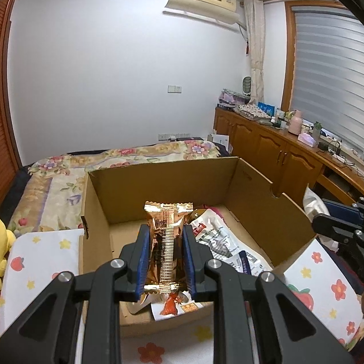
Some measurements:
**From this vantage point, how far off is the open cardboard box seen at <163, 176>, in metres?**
about 0.315 metres

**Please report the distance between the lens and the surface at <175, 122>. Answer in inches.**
about 82.2 inches

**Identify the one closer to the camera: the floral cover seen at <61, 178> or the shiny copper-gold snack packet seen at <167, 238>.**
the shiny copper-gold snack packet

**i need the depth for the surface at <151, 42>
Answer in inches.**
about 55.6 inches

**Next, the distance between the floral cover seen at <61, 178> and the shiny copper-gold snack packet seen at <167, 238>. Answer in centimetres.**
about 101.1 centimetres

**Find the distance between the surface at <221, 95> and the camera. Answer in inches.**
about 79.6 inches

